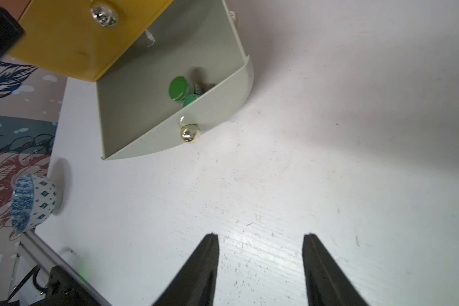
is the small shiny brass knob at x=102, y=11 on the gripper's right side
No.
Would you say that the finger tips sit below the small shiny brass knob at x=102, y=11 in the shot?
Yes.
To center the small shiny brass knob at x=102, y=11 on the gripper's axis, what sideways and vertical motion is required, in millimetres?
It's 148 millimetres to the left and 102 millimetres up in the gripper's frame.
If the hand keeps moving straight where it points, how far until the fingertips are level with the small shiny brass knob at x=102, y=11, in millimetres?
Looks like 145 millimetres.
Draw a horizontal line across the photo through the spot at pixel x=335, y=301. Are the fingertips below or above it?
In the photo, the fingertips are above the spot at pixel x=335, y=301.
